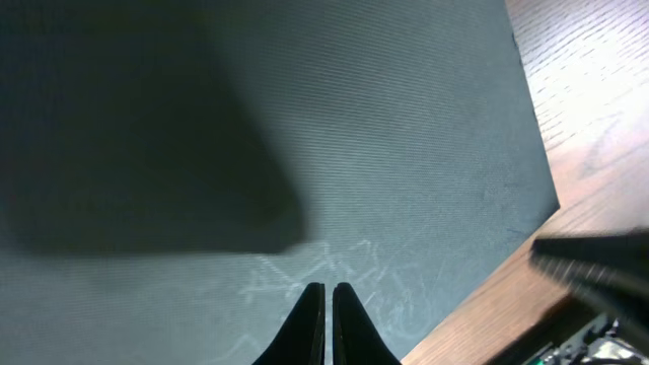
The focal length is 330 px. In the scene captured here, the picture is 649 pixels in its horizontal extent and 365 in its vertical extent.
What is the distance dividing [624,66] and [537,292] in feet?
0.739

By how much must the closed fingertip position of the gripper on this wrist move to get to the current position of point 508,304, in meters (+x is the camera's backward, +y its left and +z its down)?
(-0.235, -0.184, 0.090)

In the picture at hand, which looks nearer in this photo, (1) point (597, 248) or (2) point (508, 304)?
(1) point (597, 248)

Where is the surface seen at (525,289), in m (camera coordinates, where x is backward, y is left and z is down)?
(-0.332, -0.202, 0.109)

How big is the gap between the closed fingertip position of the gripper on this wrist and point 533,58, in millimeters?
228

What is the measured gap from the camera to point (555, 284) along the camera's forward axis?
1.153 ft

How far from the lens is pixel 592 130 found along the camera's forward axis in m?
0.279

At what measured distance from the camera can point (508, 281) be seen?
31.5 centimetres

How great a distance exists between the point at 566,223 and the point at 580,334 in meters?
0.144

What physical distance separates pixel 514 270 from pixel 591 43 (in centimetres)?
20.0

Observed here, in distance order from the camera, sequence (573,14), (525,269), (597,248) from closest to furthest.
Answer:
1. (597,248)
2. (573,14)
3. (525,269)

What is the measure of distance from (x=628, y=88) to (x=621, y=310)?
0.225 meters

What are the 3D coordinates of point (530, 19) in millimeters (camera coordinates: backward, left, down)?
(-214, -133, -107)

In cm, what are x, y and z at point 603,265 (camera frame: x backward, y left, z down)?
(-13.7, -11.6, 3.5)

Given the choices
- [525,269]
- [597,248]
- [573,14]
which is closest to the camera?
[597,248]

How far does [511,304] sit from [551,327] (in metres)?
0.089

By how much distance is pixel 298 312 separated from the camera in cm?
7.3

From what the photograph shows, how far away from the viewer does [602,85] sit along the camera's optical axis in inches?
10.34

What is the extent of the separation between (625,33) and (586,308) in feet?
0.935

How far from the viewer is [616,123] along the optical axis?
0.945 feet

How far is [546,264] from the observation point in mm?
158

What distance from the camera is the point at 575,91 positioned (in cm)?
25.2

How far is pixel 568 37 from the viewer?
0.230 meters

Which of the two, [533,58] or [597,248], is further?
[533,58]

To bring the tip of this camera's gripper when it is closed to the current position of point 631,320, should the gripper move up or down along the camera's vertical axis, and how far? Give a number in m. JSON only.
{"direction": "down", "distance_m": 0.028}

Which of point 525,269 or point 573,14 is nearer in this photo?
point 573,14
